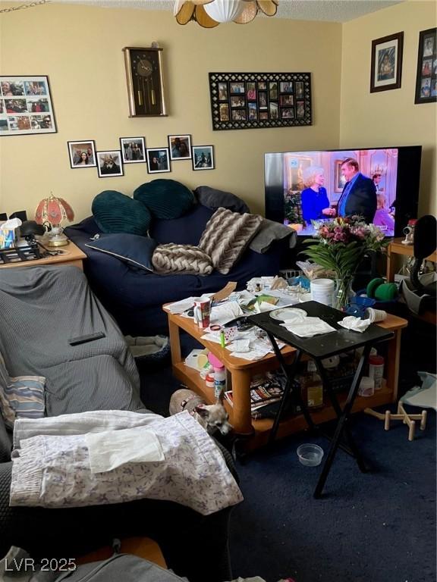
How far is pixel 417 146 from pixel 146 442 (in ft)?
11.0

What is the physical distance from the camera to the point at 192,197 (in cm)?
389

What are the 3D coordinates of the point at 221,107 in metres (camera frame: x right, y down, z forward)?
(0.03, -1.61, 4.03)

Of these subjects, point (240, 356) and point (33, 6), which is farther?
point (33, 6)

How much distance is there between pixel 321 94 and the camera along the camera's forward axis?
4.42 meters

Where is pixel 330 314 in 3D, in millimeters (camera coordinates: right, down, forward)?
(478, 99, 1965)

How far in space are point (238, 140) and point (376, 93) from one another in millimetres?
1284

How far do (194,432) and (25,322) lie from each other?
147 centimetres

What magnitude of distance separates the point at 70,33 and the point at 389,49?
2568 millimetres

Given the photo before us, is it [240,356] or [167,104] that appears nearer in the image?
[240,356]

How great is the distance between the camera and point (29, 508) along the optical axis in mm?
961

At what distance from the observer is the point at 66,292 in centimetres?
260

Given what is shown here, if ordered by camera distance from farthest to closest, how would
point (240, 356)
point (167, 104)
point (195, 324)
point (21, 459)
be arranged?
point (167, 104), point (195, 324), point (240, 356), point (21, 459)

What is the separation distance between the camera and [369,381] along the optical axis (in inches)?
91.9

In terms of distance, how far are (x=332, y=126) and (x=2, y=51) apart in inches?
117

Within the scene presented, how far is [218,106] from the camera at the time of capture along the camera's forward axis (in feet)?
13.1

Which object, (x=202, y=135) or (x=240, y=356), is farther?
(x=202, y=135)

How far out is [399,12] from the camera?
146 inches

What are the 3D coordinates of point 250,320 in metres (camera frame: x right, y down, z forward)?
(0.14, 0.13, 1.98)

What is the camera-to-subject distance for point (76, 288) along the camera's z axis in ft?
8.66

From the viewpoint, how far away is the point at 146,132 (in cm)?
381

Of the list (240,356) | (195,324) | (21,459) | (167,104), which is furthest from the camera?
(167,104)

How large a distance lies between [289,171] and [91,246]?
1.84m
